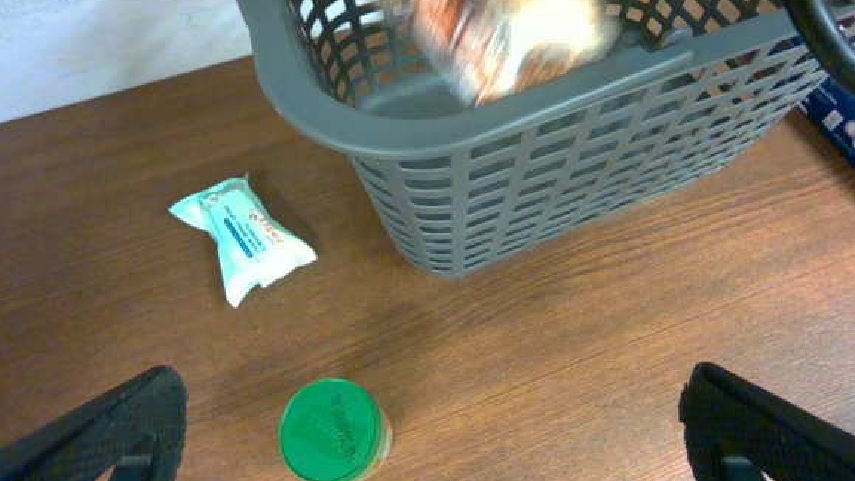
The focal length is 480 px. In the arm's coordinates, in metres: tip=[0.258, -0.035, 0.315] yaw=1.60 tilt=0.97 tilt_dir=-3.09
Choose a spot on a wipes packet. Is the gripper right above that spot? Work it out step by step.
Wipes packet: at (263, 251)
Going straight down, the gripper lands at: (458, 467)
Offset right in the image ≈ -0.180 m
Offset up in the image ≈ 0.173 m
Image right, in the arm's axes = (cos(yaw), sin(yaw)) = (cos(1.60), sin(1.60)) = (-0.029, 1.000)
Image up, in the arm's axes = (-sin(yaw), cos(yaw)) = (-1.000, -0.029)
Move = offset right × image right + offset up × image up = -0.180 × (-0.029, 1.000) + 0.173 × (-1.000, -0.029) = (-0.168, -0.185) m
New position = tip + move = (0.258, -0.035) + (-0.168, -0.185) = (0.090, -0.220) m
Length of the move = √((-0.168)² + (-0.185)²) = 0.250 m
Lined up (within 0.02 m)? 0.250 ≥ 0.02, so no
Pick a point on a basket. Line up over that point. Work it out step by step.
Basket: at (487, 177)
Going straight down, the gripper lands at: (458, 467)
Offset right in the image ≈ 0.016 m
Offset up in the image ≈ 0.126 m
Image right, in the arm's axes = (cos(yaw), sin(yaw)) = (cos(1.60), sin(1.60)) = (-0.029, 1.000)
Image up, in the arm's axes = (-sin(yaw), cos(yaw)) = (-1.000, -0.029)
Move = offset right × image right + offset up × image up = 0.016 × (-0.029, 1.000) + 0.126 × (-1.000, -0.029) = (-0.126, 0.012) m
New position = tip + move = (0.258, -0.035) + (-0.126, 0.012) = (0.132, -0.023) m
Length of the move = √((-0.126)² + 0.012²) = 0.127 m
Lined up to begin with (within 0.02 m)? 0.127 ≥ 0.02, so no
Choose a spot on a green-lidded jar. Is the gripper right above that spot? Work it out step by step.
Green-lidded jar: at (336, 434)
Going straight down, the gripper lands at: (458, 467)
Offset right in the image ≈ -0.081 m
Offset up in the image ≈ 0.015 m
Image right, in the arm's axes = (cos(yaw), sin(yaw)) = (cos(1.60), sin(1.60)) = (-0.029, 1.000)
Image up, in the arm's axes = (-sin(yaw), cos(yaw)) = (-1.000, -0.029)
Move = offset right × image right + offset up × image up = -0.081 × (-0.029, 1.000) + 0.015 × (-1.000, -0.029) = (-0.013, -0.081) m
New position = tip + move = (0.258, -0.035) + (-0.013, -0.081) = (0.245, -0.116) m
Length of the move = √((-0.013)² + (-0.081)²) = 0.082 m
Lined up (within 0.02 m)? 0.082 ≥ 0.02, so no
